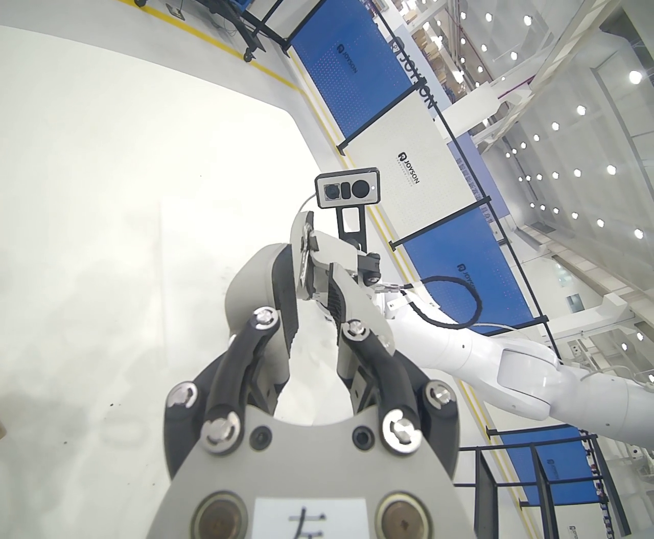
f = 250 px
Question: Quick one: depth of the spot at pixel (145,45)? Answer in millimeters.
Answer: 1284 mm

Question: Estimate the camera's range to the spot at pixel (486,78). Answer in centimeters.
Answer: 494.1 cm

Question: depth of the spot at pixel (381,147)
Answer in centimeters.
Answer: 268.0 cm

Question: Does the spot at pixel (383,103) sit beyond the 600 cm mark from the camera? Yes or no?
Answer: no

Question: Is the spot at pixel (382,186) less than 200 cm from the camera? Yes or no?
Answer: no

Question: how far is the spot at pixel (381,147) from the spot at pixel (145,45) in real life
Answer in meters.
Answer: 2.200 m

